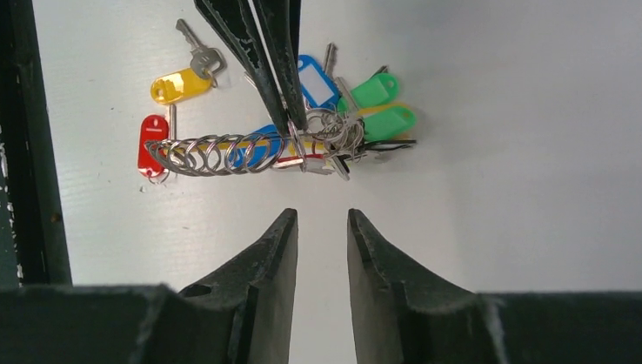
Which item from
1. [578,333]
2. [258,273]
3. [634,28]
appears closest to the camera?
[578,333]

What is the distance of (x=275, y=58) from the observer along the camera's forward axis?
140 mm

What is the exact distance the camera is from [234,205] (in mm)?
292

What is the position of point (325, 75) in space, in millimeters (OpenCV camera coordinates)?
(4, -79, 276)

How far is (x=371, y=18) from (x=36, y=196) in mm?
314

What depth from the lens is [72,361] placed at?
3.0 cm

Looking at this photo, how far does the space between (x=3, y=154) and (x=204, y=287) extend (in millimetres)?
327

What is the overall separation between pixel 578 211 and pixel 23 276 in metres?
0.437

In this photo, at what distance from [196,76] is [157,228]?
0.404 feet

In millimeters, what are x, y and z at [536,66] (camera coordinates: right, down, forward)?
(159, -85, 271)

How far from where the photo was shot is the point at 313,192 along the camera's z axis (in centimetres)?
28.7

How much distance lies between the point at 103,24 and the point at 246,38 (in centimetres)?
22.9

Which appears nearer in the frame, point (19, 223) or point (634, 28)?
point (634, 28)

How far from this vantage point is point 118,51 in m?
0.295

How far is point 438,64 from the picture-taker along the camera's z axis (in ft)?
0.907

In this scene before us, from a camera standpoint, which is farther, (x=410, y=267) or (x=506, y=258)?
(x=506, y=258)

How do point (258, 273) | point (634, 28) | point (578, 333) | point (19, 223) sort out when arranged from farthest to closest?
point (19, 223) → point (634, 28) → point (258, 273) → point (578, 333)

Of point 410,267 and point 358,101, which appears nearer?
point 410,267

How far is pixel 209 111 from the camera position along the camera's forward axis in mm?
290

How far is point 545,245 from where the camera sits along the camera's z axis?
0.902 ft

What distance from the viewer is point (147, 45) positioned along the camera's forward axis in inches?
11.52

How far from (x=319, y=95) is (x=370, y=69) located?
0.143ft

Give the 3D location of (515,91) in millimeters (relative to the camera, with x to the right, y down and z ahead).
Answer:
(144, -68, 273)
